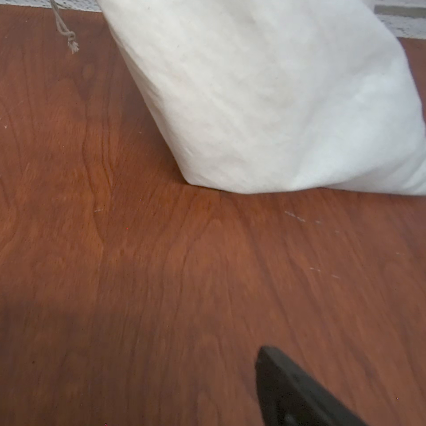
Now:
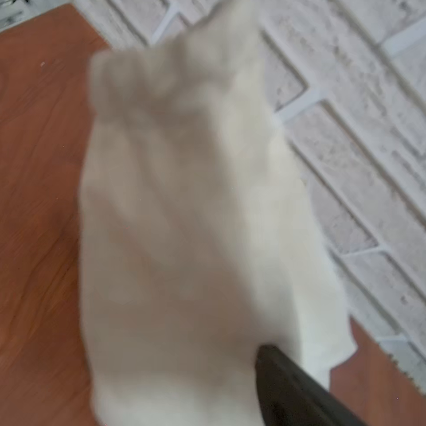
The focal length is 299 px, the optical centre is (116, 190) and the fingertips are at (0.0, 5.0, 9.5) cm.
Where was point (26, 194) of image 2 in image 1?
[42, 113]
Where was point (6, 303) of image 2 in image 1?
[77, 177]
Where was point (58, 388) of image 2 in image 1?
[160, 201]
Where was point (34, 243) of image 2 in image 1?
[71, 135]
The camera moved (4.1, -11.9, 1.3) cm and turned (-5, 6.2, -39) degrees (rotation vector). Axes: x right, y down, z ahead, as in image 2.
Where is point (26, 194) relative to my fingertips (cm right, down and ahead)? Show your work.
Same point in image 1: (42, 113)
Lens distortion: small
With the camera's turn undone = (42, 113) rotated by (5, -6.2, 39) degrees = (85, 42)
Disparity in y = 42 - 194 = -152 px
Pixels from centre = 42 - 190 = -148 px
Depth = (focal length × move down - pixels from centre × move ahead) / disparity = (299 × (-11.9) - (-148) × 1.3) / (-152) = (-3558.1 - (-192.4)) / (-152) = -3365.7 / (-152) = 22.1 cm
Right of the camera = (x - centre x) × depth / focal length = (26 - 116) × 22.1 / 299 = -6.7 cm
Down from the camera = (y - centre y) × depth / focal length = (194 - 190) × 22.1 / 299 = 0.3 cm
Offset = (right, down, depth) - fingertips = (-6.7, 0.3, 22.1) - (0.0, 5.0, 9.5) = (-6.7, -4.7, 12.6) cm
Would closing now pinch that exact spot? no
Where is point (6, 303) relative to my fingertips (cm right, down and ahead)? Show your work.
Same point in image 1: (77, 177)
Lens distortion: small
With the camera's turn undone = (77, 177) rotated by (5, -6.2, 39) degrees = (72, 119)
Disparity in y = 119 - 303 = -184 px
Pixels from centre = 119 - 190 = -71 px
Depth = (focal length × move down - pixels from centre × move ahead) / disparity = (299 × (-11.9) - (-71) × 1.3) / (-184) = (-3558.1 - (-92.3)) / (-184) = -3465.8 / (-184) = 18.8 cm
Right of the camera ≈ -6.9 cm
Down from the camera ≈ 6.7 cm
Offset = (right, down, depth) - fingertips = (-6.9, 6.7, 18.8) - (0.0, 5.0, 9.5) = (-6.9, 1.7, 9.3) cm
Would closing now pinch that exact spot? no
